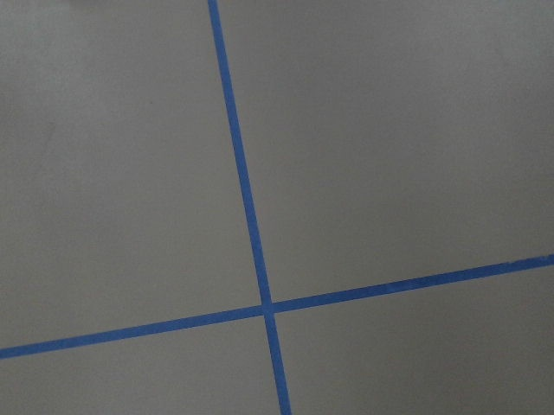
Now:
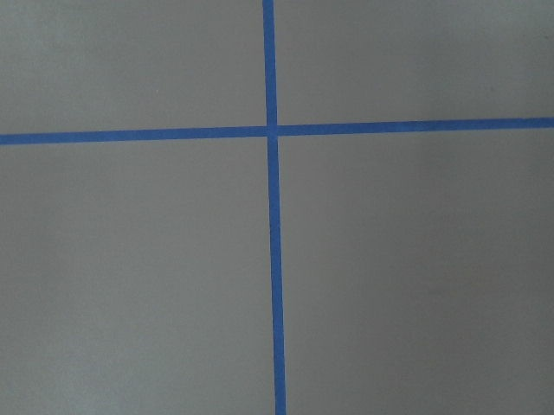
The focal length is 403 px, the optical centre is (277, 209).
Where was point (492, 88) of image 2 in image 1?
[473, 237]
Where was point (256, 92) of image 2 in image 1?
[247, 273]
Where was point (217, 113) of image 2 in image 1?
[213, 299]
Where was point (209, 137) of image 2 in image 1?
[208, 323]
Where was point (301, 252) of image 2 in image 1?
out of view
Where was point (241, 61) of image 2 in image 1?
[229, 246]
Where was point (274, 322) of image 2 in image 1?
out of view
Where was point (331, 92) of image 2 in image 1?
[318, 264]
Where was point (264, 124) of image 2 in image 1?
[259, 303]
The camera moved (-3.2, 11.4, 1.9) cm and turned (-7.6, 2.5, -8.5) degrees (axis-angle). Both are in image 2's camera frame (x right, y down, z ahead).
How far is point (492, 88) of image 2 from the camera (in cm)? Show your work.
In image 1: (473, 237)
Lens distortion: small
Without the rotation = (473, 237) rotated by (7.6, -2.5, 8.5) degrees = (449, 210)
Parallax in y = 210 − 88 = 122 px
Pixels from centre = 210 − 209 = 1 px
Depth = (focal length × move down − pixels from centre × move ahead) ÷ parallax = (403 × 11.4 − 1 × 1.9) ÷ 122 = (4594.2 − 1.9) ÷ 122 = 4592.3 ÷ 122 = 37.6 cm
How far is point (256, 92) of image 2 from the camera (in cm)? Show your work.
In image 1: (247, 273)
Lens distortion: small
Without the rotation = (247, 273) rotated by (7.6, -2.5, 8.5) degrees = (225, 213)
Parallax in y = 213 − 92 = 121 px
Pixels from centre = 213 − 209 = 4 px
Depth = (focal length × move down − pixels from centre × move ahead) ÷ parallax = (403 × 11.4 − 4 × 1.9) ÷ 121 = (4594.2 − 7.6) ÷ 121 = 4586.6 ÷ 121 = 37.9 cm
